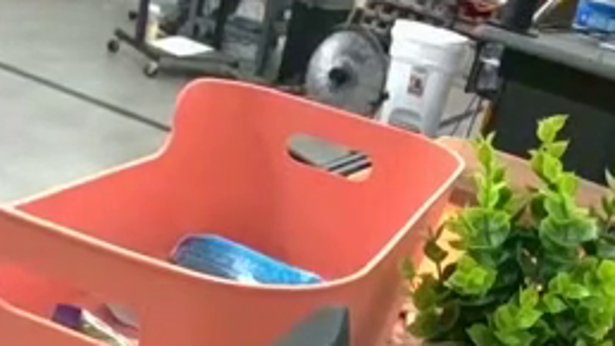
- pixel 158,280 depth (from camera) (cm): 27.0
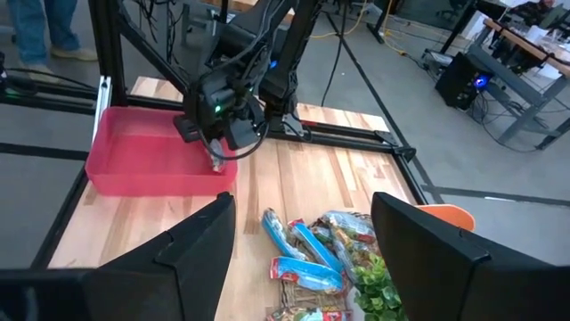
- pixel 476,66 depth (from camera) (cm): 303.1
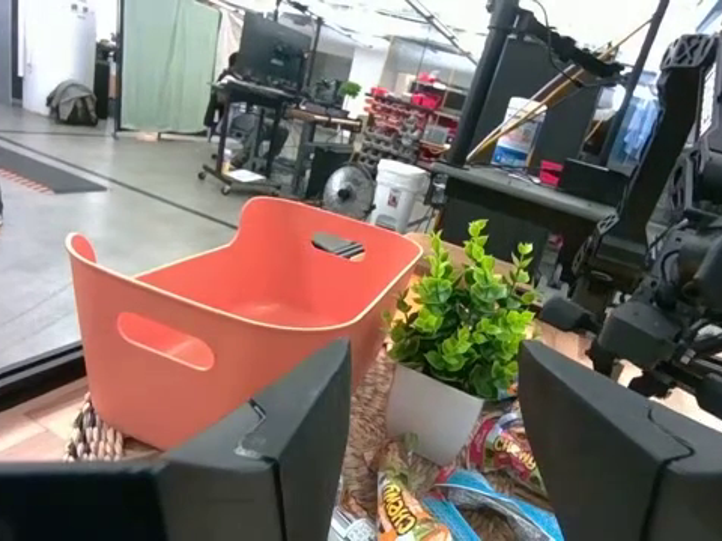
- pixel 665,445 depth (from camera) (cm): 5.8
